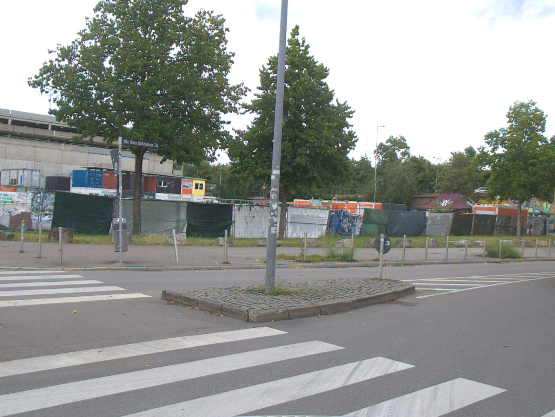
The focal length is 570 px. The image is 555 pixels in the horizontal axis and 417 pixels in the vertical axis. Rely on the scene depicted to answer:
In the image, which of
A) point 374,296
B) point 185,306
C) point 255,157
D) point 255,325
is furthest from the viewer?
point 255,157

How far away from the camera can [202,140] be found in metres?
23.0

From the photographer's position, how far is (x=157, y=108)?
2094 centimetres

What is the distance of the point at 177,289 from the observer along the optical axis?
447 inches

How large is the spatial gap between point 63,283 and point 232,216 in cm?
1990

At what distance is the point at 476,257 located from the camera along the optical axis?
26.0 metres

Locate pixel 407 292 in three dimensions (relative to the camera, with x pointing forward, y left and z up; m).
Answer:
(11.91, -2.72, -1.68)

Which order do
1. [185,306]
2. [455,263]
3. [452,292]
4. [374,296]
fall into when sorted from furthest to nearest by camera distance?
1. [455,263]
2. [452,292]
3. [374,296]
4. [185,306]

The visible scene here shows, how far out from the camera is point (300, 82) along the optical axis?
27.1 m

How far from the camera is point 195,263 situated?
15631mm

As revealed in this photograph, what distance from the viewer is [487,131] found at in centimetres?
4370

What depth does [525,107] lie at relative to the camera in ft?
138

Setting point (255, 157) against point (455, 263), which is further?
point (255, 157)

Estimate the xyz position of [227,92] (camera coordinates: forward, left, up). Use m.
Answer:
(25.82, 2.28, 5.05)

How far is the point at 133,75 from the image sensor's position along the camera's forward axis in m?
21.9

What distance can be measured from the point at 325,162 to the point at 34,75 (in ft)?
46.1

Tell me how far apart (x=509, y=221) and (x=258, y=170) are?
33.0 m

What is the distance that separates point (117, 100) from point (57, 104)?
2212mm

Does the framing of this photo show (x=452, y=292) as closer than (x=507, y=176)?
Yes

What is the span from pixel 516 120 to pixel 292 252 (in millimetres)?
29069

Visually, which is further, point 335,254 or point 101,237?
point 101,237

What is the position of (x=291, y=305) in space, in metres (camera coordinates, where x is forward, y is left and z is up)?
(8.96, -0.23, -1.45)

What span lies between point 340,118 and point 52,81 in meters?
13.5
